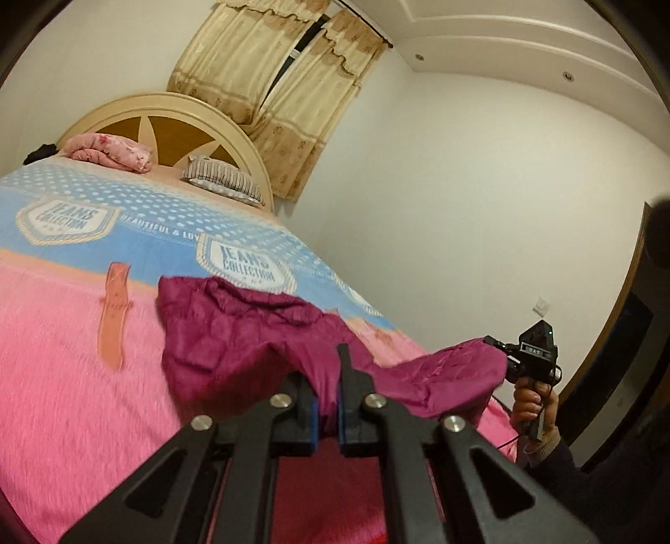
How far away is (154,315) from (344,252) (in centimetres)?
199.6

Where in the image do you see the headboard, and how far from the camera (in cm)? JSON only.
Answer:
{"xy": [167, 109], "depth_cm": 118.0}

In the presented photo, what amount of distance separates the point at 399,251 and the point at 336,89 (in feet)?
4.92

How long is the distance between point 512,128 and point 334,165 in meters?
1.59

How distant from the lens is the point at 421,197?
1.75 metres

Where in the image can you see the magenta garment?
(235,330)

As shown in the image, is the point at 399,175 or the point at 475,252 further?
the point at 399,175

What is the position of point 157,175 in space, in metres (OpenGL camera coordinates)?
(-0.985, 0.629, -1.152)

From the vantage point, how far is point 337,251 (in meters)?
2.33

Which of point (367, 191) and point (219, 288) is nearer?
point (219, 288)

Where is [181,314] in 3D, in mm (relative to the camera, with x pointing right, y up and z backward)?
(-222, -48, -343)

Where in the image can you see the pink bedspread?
[63, 376]

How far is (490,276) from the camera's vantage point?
52.04 inches

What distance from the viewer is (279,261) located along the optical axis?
901 millimetres

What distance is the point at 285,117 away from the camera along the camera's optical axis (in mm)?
1710

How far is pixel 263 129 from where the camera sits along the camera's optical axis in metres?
1.70

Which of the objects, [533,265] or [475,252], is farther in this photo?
[475,252]

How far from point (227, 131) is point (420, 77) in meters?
1.98

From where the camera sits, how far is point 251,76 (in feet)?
4.47

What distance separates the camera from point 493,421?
58.4 centimetres
